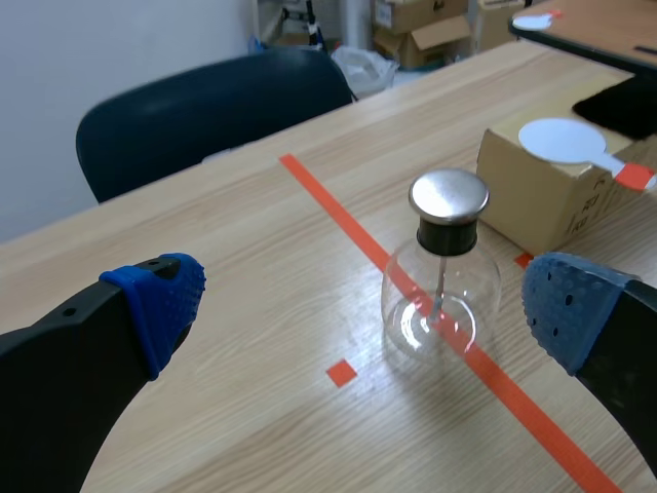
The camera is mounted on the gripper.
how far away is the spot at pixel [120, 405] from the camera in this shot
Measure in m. 0.084
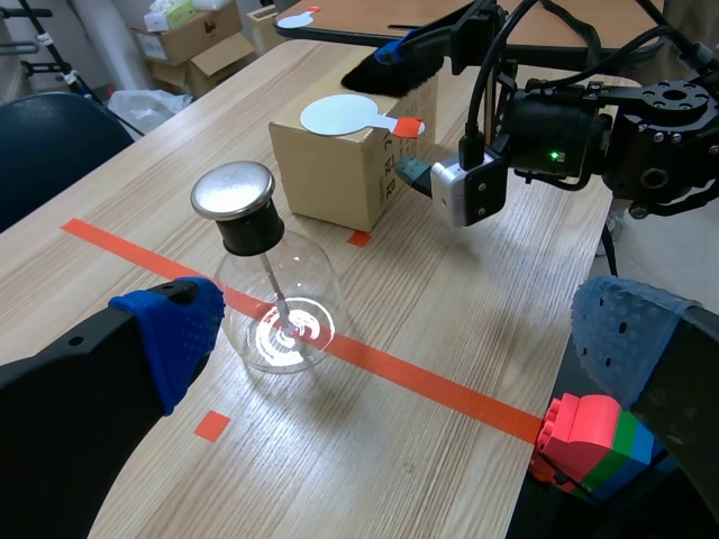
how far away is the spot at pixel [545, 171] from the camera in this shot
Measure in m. 0.303
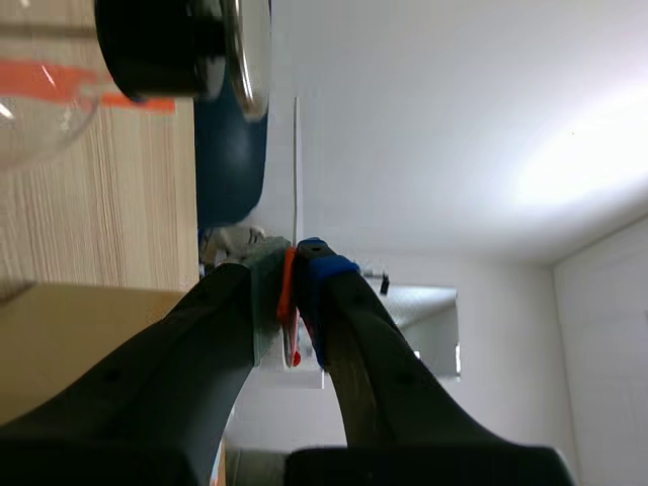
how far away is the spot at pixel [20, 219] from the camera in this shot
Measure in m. 0.231
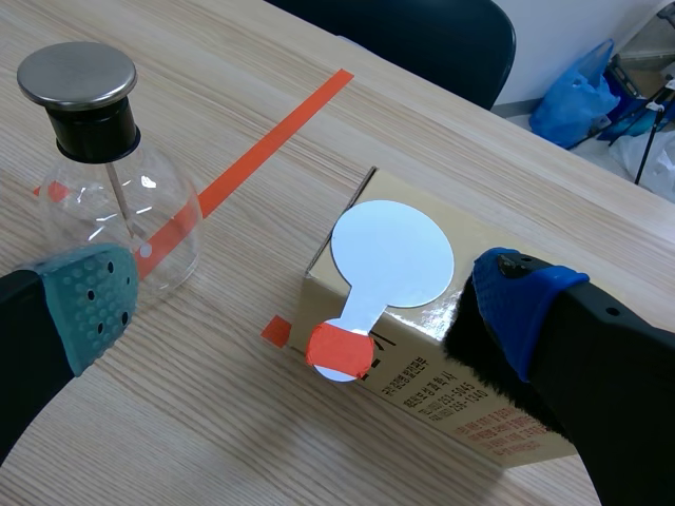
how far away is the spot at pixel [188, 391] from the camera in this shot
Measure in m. 0.269
